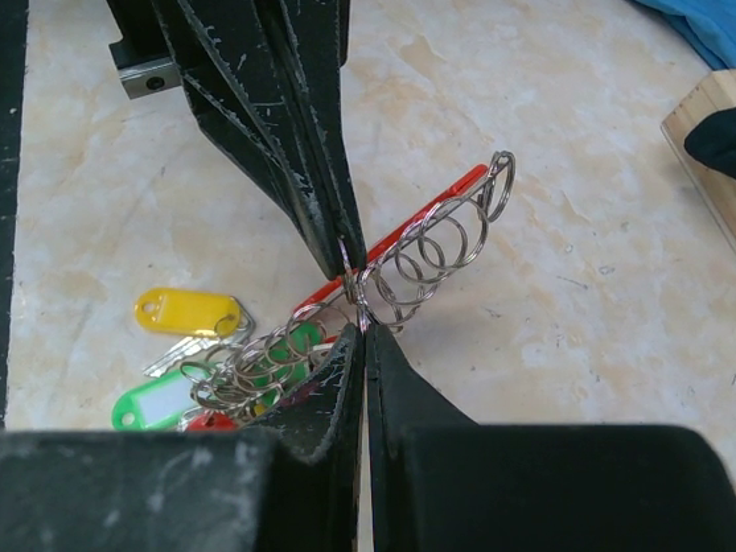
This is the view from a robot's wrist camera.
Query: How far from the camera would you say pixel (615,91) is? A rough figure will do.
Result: It's 15 in away.
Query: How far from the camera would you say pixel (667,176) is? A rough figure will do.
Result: It's 13 in away.
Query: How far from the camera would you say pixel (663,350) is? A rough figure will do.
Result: It's 11 in away.
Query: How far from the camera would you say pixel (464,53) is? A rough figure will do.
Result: It's 14 in away.
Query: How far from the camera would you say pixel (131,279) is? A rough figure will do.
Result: It's 10 in away.
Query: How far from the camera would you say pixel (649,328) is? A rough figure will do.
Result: It's 11 in away.
